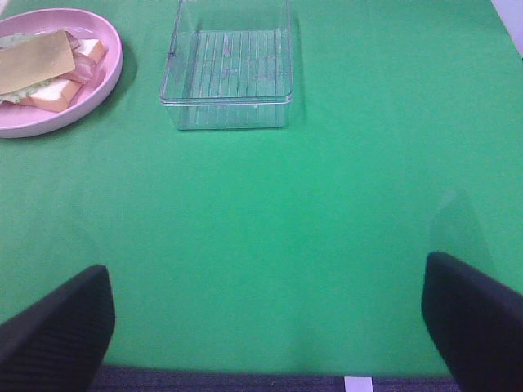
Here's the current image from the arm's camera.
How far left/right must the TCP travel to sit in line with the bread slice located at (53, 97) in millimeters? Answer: 215 mm left
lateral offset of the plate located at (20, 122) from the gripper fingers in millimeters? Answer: 253 mm left
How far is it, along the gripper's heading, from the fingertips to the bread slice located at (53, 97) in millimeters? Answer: about 345 mm
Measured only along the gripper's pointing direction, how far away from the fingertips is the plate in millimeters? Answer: about 343 mm
